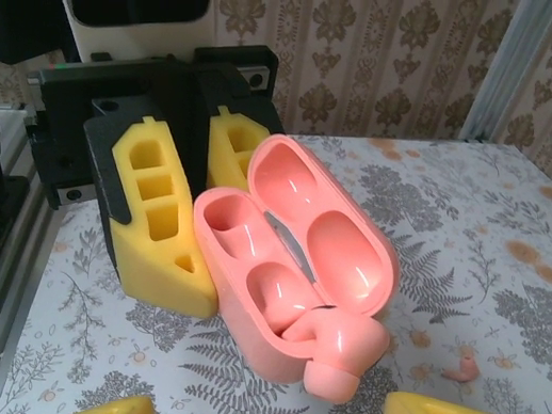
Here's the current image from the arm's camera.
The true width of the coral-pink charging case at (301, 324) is 4.9cm.
